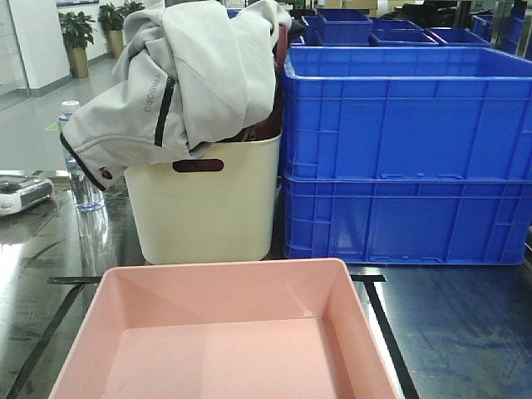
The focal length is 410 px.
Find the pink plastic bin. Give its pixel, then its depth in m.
(273, 328), 0.586 m
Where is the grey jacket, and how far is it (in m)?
(189, 76), 0.484 m
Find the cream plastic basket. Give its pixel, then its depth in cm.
(228, 215), 66.3 cm
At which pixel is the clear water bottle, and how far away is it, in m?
(86, 201), 0.890 m
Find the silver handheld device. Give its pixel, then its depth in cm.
(17, 192), 84.2 cm
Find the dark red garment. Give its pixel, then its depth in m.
(271, 128), 0.639 m
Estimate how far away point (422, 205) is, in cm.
67.6
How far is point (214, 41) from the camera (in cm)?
52.9
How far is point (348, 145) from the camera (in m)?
0.622
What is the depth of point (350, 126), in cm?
61.1
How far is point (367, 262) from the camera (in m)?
0.713
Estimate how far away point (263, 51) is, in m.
0.565
